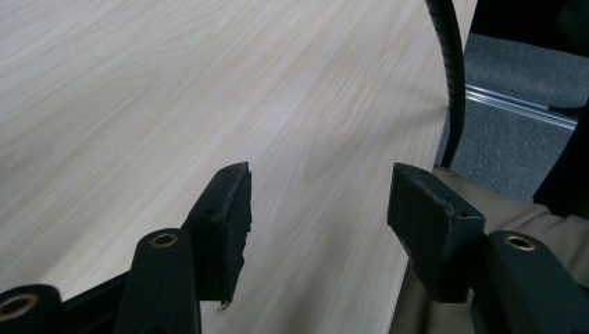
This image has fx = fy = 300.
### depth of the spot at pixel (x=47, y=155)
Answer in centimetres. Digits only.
20.1

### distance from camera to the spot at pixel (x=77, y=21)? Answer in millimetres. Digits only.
304

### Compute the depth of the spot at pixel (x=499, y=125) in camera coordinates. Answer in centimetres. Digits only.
108.5

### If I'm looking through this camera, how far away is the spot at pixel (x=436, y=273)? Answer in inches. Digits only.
2.9

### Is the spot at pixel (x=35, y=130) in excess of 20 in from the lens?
nope

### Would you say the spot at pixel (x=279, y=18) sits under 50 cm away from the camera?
yep

